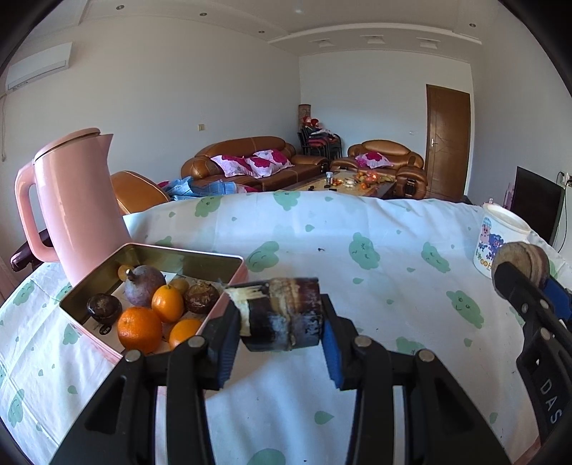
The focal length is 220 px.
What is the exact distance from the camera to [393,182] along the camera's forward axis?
6.745 ft

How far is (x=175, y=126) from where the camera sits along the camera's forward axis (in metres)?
2.15

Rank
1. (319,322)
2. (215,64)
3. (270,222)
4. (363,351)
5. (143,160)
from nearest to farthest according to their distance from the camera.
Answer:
(363,351), (319,322), (270,222), (143,160), (215,64)

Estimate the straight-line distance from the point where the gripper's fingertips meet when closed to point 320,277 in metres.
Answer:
0.14

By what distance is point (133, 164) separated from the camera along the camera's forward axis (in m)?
1.87

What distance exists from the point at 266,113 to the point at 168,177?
208.0cm

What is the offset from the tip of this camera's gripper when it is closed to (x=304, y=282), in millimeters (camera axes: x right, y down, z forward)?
(12, -17, -26)

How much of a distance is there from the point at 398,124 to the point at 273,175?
2697 mm

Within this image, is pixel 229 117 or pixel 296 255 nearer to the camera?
pixel 296 255

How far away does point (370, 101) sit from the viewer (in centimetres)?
321.0

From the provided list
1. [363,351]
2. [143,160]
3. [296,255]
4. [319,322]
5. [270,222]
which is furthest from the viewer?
[143,160]

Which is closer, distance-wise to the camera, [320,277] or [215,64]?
[320,277]

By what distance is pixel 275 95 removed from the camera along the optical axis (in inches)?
131.52

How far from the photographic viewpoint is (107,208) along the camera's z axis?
237 millimetres

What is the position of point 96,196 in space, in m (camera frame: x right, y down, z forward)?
(-0.248, -0.065, 0.214)

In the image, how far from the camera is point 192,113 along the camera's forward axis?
7.415 feet

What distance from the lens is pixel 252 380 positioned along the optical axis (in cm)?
14.9

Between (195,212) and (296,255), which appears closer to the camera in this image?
(296,255)

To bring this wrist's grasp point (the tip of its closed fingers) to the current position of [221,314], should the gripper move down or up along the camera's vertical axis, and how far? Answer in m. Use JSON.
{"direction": "down", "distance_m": 0.022}

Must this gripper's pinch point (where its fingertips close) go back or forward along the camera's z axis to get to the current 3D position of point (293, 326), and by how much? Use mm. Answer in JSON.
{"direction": "back", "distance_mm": 39}

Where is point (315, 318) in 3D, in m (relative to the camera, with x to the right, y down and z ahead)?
(0.016, 0.033, 0.093)

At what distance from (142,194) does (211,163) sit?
142.8 cm

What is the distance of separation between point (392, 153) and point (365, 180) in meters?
1.92

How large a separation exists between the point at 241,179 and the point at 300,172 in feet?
3.34

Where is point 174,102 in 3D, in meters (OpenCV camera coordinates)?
(-1.270, -1.715, 2.007)

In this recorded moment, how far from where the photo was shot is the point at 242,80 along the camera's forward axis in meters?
2.67

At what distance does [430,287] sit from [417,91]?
4.35 m
